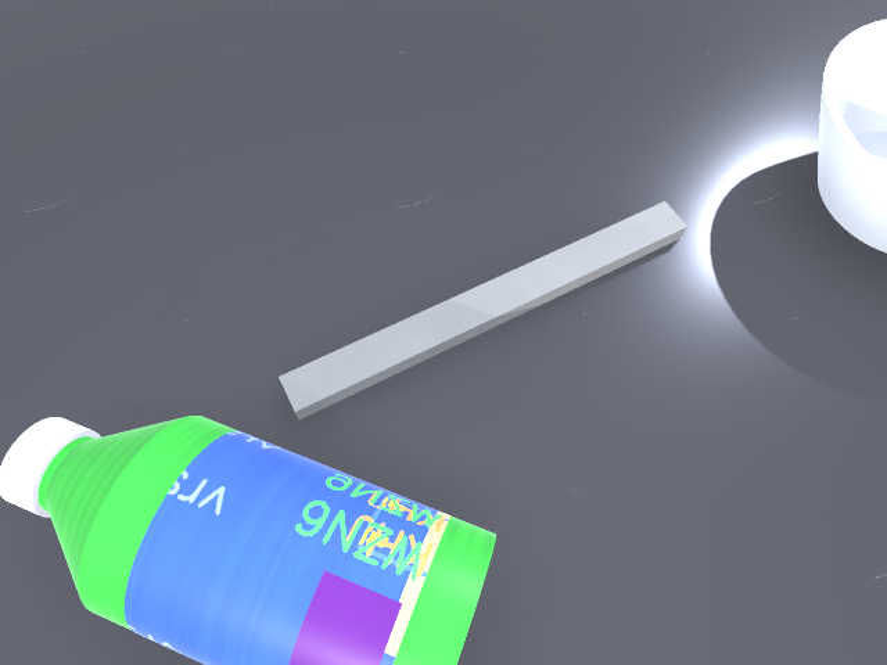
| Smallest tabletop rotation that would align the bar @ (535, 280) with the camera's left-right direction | 29° |
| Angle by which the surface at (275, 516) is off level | 17° |
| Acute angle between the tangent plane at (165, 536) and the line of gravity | 79° |
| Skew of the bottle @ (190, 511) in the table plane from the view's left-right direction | 21° |
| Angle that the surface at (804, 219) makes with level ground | 0° |
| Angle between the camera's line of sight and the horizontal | 62° |
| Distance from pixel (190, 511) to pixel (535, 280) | 16.8 centimeters |
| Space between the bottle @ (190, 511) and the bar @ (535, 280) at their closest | 2.5 centimeters |
